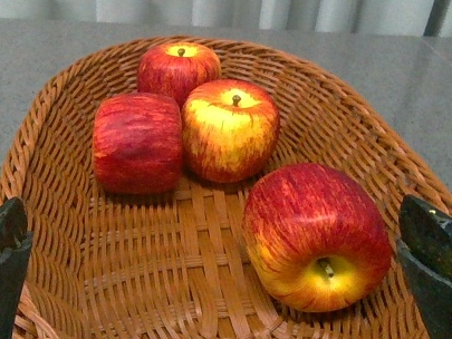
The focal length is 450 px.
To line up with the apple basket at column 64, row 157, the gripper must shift left.
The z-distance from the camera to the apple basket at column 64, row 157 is 30.8 cm.
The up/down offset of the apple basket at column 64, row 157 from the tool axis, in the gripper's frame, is 11.4 cm down.
